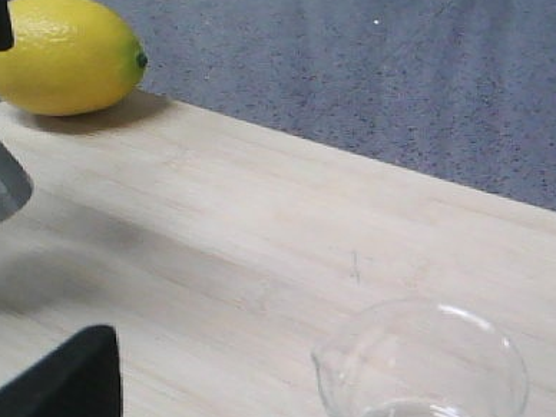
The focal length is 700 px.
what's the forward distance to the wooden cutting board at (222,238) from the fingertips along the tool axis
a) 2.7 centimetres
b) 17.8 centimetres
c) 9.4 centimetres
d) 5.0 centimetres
b
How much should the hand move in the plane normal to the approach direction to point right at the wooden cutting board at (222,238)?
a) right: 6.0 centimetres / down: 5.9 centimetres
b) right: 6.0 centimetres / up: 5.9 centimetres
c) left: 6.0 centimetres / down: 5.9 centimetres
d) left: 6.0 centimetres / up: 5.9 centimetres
c
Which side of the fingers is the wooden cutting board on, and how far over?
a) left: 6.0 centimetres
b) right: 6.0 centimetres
a
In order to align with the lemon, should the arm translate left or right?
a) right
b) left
b
